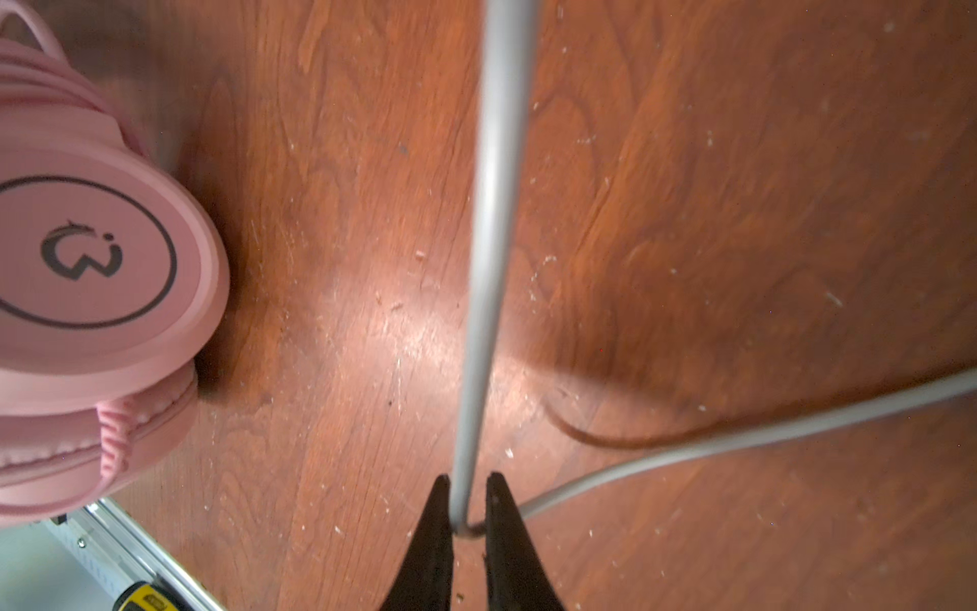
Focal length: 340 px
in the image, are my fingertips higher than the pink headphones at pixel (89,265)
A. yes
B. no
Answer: B
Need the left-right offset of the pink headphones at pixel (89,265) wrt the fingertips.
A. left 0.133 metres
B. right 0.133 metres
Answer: A
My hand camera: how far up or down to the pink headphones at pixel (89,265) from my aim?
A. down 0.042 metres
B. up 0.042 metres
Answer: B
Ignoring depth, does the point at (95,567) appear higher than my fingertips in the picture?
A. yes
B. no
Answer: B
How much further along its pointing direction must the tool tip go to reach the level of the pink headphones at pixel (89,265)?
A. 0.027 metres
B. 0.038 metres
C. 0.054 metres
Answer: C
